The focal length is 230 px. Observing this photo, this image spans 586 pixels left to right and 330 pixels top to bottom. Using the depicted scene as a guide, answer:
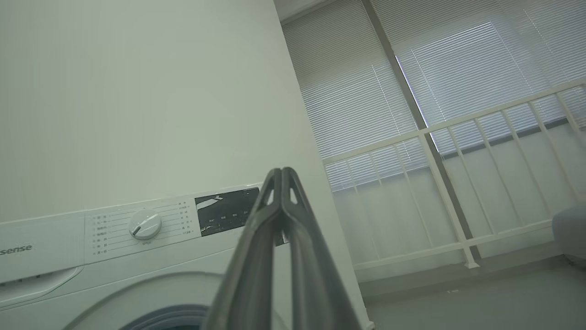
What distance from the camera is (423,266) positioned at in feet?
5.080

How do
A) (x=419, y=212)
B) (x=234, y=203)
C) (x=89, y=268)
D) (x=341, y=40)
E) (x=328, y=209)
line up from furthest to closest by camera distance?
(x=341, y=40) → (x=419, y=212) → (x=328, y=209) → (x=234, y=203) → (x=89, y=268)

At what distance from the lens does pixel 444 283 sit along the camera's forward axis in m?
1.346

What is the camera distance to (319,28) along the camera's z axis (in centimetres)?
195.8

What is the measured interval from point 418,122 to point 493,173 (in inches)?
23.47

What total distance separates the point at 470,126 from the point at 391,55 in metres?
0.809

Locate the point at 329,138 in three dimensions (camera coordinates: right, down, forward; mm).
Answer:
(305, -158, 1782)

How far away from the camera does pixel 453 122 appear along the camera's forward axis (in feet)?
5.258

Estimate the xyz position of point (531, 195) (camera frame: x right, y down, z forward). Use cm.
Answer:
(156.9, 24.3, 138.2)

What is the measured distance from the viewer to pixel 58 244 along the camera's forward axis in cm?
35.4

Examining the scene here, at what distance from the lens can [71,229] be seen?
371mm

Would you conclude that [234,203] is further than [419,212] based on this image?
No

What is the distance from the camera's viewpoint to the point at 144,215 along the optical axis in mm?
423

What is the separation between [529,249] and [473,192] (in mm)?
488

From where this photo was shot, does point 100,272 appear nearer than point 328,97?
Yes

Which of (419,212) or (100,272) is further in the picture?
(419,212)

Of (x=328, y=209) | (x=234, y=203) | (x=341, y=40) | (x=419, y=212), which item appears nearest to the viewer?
(x=234, y=203)

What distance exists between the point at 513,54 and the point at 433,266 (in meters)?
1.636

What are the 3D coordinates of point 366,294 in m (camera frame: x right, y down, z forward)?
(0.528, 0.962, 1.551)

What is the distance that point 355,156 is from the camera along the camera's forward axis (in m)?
1.794

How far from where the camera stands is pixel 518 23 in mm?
1557

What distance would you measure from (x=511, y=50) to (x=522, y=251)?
1417 mm

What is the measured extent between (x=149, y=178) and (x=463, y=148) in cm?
187.9
